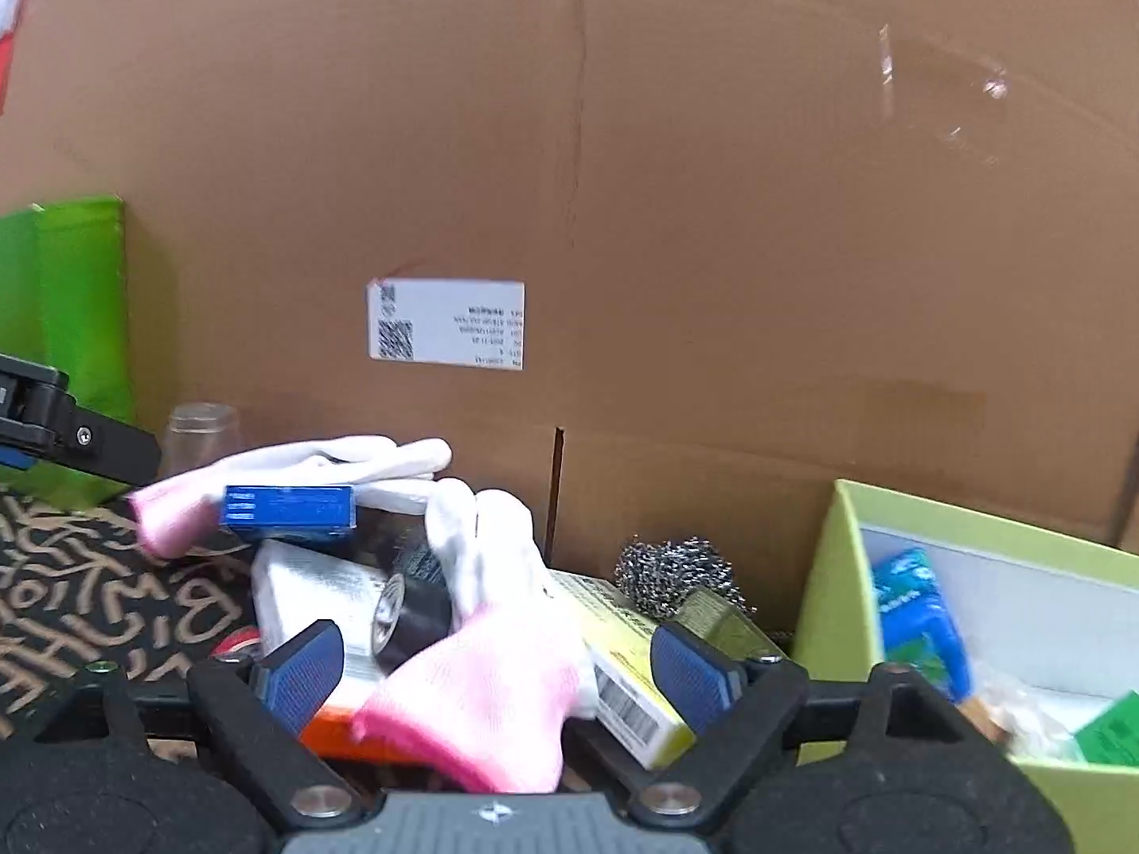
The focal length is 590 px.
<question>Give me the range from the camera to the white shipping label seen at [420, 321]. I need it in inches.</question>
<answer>roughly 10.7 in</answer>
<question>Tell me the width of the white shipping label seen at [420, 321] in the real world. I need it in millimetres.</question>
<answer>roughly 40 mm</answer>
